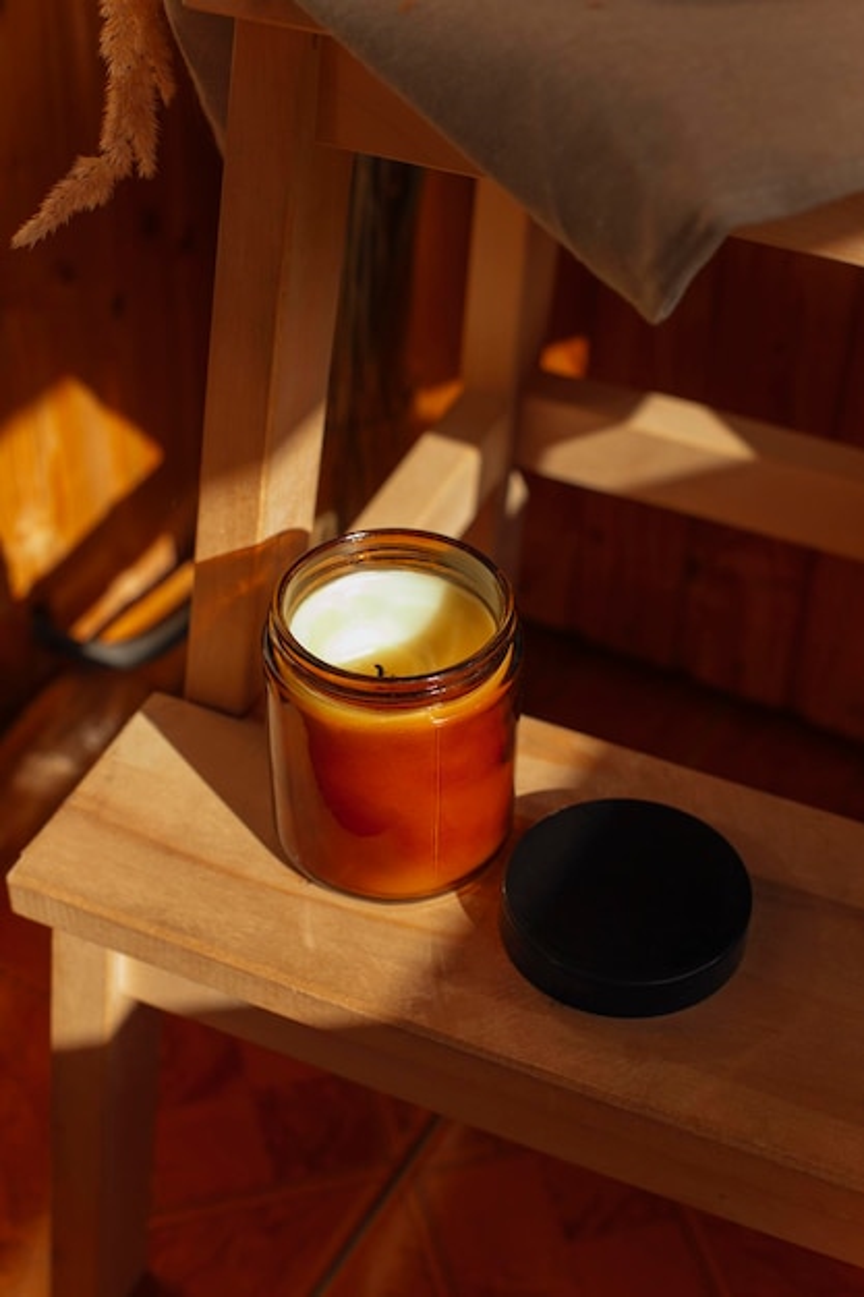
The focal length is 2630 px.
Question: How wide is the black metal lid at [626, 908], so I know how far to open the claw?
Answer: In reality, the black metal lid at [626, 908] is 2.9 inches wide.

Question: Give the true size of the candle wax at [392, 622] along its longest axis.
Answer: The object referred to as the candle wax at [392, 622] is roughly 2.4 inches long.

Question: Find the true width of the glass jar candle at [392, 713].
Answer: From the image, the width of the glass jar candle at [392, 713] is estimated at 2.9 inches.

